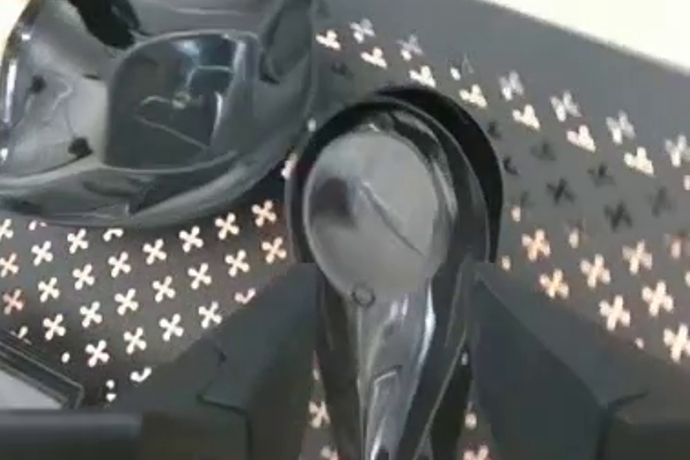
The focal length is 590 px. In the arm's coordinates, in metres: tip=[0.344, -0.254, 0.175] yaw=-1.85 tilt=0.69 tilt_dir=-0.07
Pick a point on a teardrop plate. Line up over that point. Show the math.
Teardrop plate: at (387, 249)
Spot straight below the gripper: (403, 297)
Offset right in the image: about -0.003 m
Offset up in the image: about 0.011 m
Image right, in the arm's axes = (cos(yaw), sin(yaw)) = (cos(-1.85), sin(-1.85)) = (-0.276, -0.961)
Image up, in the arm's axes = (-sin(yaw), cos(yaw)) = (0.961, -0.276)
Move = offset right * image right + offset up * image up = -0.003 * (-0.276, -0.961) + 0.011 * (0.961, -0.276) = (0.011, 0.000) m
New position = tip + move = (0.344, -0.254) + (0.011, 0.000) = (0.355, -0.254) m
Length of the move = sqrt(0.011^2 + 0.000^2) = 0.011 m
Already lined up (within 0.02 m)? 0.011 < 0.02, so yes
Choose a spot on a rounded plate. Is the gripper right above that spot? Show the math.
Rounded plate: at (165, 62)
Spot straight below the gripper: (403, 297)
Offset right in the image: about -0.061 m
Offset up in the image: about 0.064 m
Image right, in the arm's axes = (cos(yaw), sin(yaw)) = (cos(-1.85), sin(-1.85)) = (-0.276, -0.961)
Image up, in the arm's axes = (-sin(yaw), cos(yaw)) = (0.961, -0.276)
Move = offset right * image right + offset up * image up = -0.061 * (-0.276, -0.961) + 0.064 * (0.961, -0.276) = (0.078, 0.041) m
New position = tip + move = (0.344, -0.254) + (0.078, 0.041) = (0.422, -0.213) m
Length of the move = sqrt(0.078^2 + 0.041^2) = 0.088 m
Lined up (within 0.02 m)? 0.088 >= 0.02, so no
